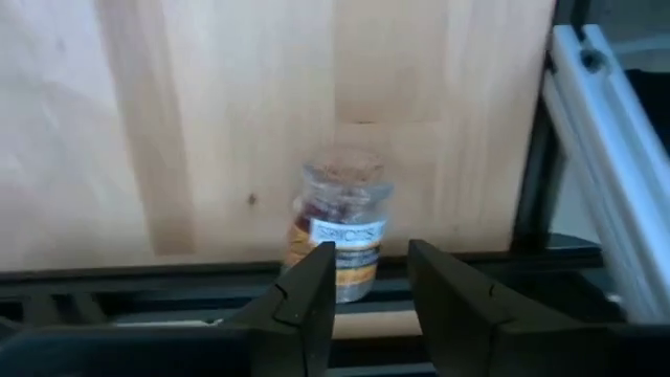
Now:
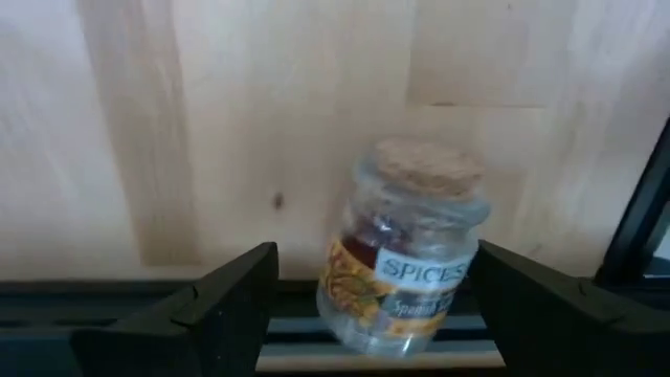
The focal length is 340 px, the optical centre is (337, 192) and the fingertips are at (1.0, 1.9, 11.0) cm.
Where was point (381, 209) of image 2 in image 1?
[317, 195]
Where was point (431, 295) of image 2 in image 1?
[360, 251]
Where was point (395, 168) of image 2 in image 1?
[321, 165]
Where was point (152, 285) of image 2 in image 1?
[161, 268]
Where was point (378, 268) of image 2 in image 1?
[314, 233]
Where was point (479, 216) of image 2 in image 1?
[384, 192]
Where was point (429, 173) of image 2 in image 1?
[343, 166]
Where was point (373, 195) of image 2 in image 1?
[311, 186]
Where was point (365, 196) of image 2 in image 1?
[308, 188]
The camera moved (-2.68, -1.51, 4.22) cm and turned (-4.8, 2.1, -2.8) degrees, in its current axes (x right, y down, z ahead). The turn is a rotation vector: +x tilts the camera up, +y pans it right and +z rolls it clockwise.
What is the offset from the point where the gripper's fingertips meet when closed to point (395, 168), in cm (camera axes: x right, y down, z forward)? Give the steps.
Match in image 1: (321, 165)
Lens distortion: small
Without the rotation = (321, 165) rotated by (4.8, -2.1, 2.8) degrees = (310, 135)
Shift in x = 310 − 395 = -85 px
Pixels from centre = 310 − 337 = -27 px
Depth = (focal length × move right − pixels from centre × move ahead) ÷ shift = (340 × (-2.68) − (-27) × 4.22) ÷ (-85) = (-911.2 − (-113.94)) ÷ (-85) = -797.26 ÷ (-85) = 9.4 cm
Right of the camera = (x − centre x) × depth ÷ focal length = (395 − 337) × 9.4 ÷ 340 = 1.6 cm
Down from the camera = (y − centre y) × depth ÷ focal length = (168 − 192) × 9.4 ÷ 340 = -0.7 cm
From the fingertips = (right, down, depth) − fingertips = (1.6, -0.7, 9.4) − (1.0, 1.9, 11.0) = (0.6, -2.6, -1.6) cm
Would the fingertips close on that exact spot? no
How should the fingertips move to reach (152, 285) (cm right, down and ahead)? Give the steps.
Match in image 1: (161, 268)
Lens distortion: small
Without the rotation = (161, 268) rotated by (4.8, -2.1, 2.8) degrees = (145, 231)
Shift in y = 231 − 285 = -54 px
Pixels from centre = 231 − 192 = 39 px
Depth = (focal length × move down − pixels from centre × move ahead) ÷ shift = (340 × (-1.51) − 39 × 4.22) ÷ (-54) = (-513.4 − 164.58) ÷ (-54) = -677.98 ÷ (-54) = 12.6 cm
Right of the camera = (x − centre x) × depth ÷ focal length = (152 − 337) × 12.6 ÷ 340 = -6.9 cm
Down from the camera = (y − centre y) × depth ÷ focal length = (285 − 192) × 12.6 ÷ 340 = 3.4 cm
From the fingertips = (right, down, depth) − fingertips = (-6.9, 3.4, 12.6) − (1.0, 1.9, 11.0) = (-7.9, 1.5, 1.6) cm
Would the fingertips close on that exact spot? no
